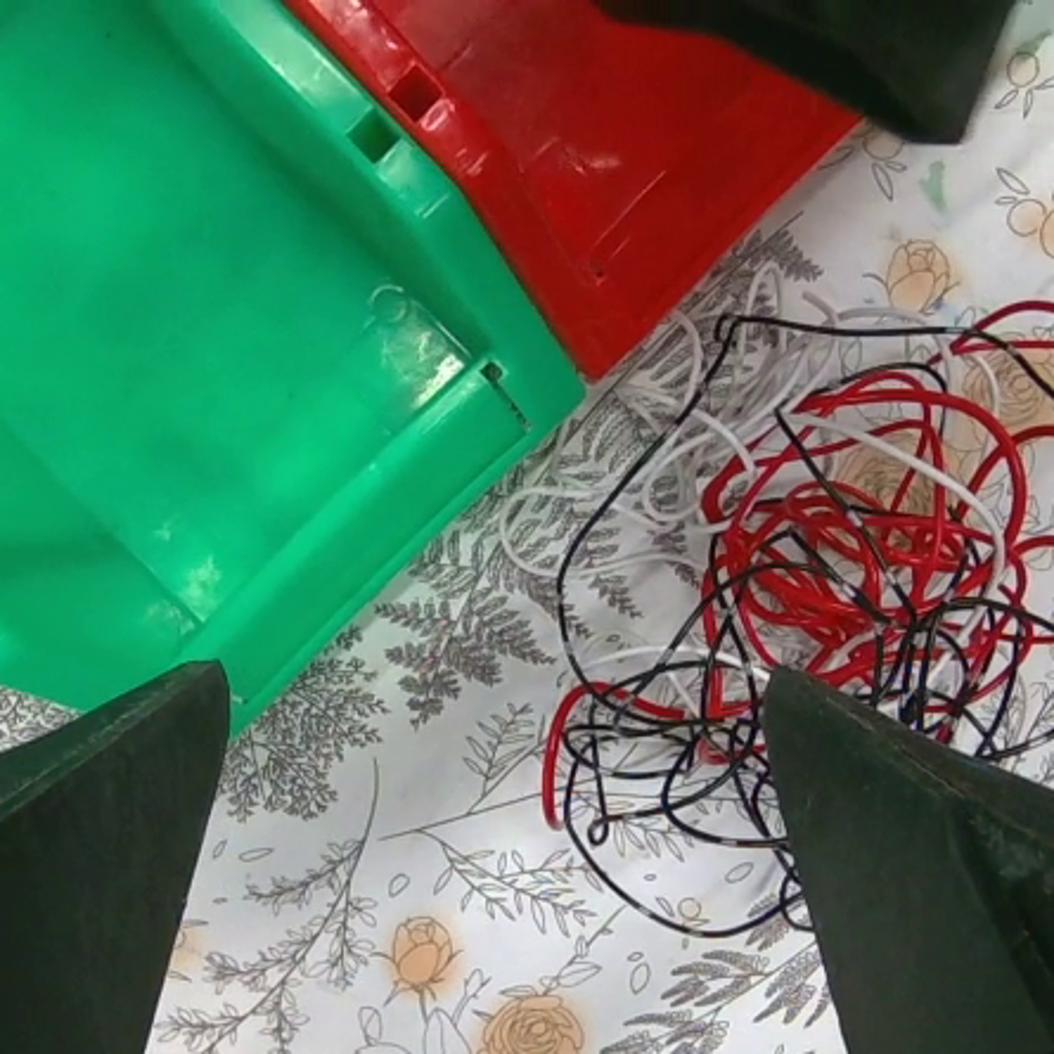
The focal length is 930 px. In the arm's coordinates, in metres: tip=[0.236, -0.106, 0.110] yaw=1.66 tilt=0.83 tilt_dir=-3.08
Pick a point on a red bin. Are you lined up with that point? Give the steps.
Red bin: pixel (614, 152)
Going straight down, the gripper lands at: (492, 627)
Error right in the image ≈ 0.031 m
Error up in the image ≈ 0.120 m
Image right, in the arm's axes = (cos(yaw), sin(yaw)) = (cos(1.66), sin(1.66)) = (-0.089, 0.996)
Image up, in the arm's axes = (-sin(yaw), cos(yaw)) = (-0.996, -0.089)
Move = error right × image right + error up × image up = 0.031 × (-0.089, 0.996) + 0.120 × (-0.996, -0.089) = (-0.122, 0.020) m
New position = tip + move = (0.236, -0.106) + (-0.122, 0.020) = (0.114, -0.086) m
Length of the move = √((-0.122)² + 0.020²) = 0.124 m
Lined up (within 0.02 m)? 0.124 ≥ 0.02, so no
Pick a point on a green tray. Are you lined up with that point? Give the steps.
Green tray: pixel (148, 344)
Going straight down, the gripper lands at: (492, 627)
Error right in the image ≈ -0.087 m
Error up in the image ≈ 0.073 m
Image right, in the arm's axes = (cos(yaw), sin(yaw)) = (cos(1.66), sin(1.66)) = (-0.089, 0.996)
Image up, in the arm's axes = (-sin(yaw), cos(yaw)) = (-0.996, -0.089)
Move = error right × image right + error up × image up = -0.087 × (-0.089, 0.996) + 0.073 × (-0.996, -0.089) = (-0.065, -0.093) m
New position = tip + move = (0.236, -0.106) + (-0.065, -0.093) = (0.171, -0.199) m
Length of the move = √((-0.065)² + (-0.093)²) = 0.113 m
Lined up (within 0.02 m)? 0.113 ≥ 0.02, so no
